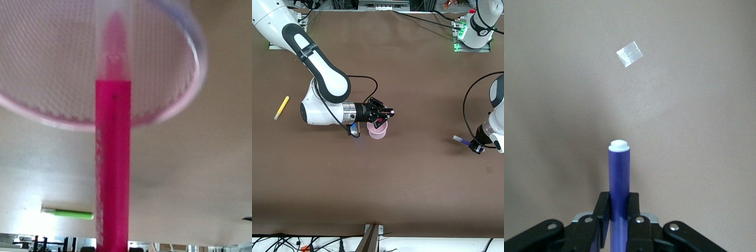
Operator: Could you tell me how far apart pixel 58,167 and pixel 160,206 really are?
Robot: about 28.5 cm
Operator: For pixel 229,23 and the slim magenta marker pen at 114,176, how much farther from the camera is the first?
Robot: about 8.8 cm
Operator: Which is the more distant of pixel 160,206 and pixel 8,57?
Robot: pixel 160,206
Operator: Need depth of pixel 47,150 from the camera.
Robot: about 43.6 cm
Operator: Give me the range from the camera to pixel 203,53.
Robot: about 11.1 cm
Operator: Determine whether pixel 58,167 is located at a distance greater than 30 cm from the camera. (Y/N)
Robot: Y
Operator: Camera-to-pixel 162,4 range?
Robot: about 9.0 cm
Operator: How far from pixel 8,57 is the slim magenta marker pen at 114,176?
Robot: about 6.8 cm
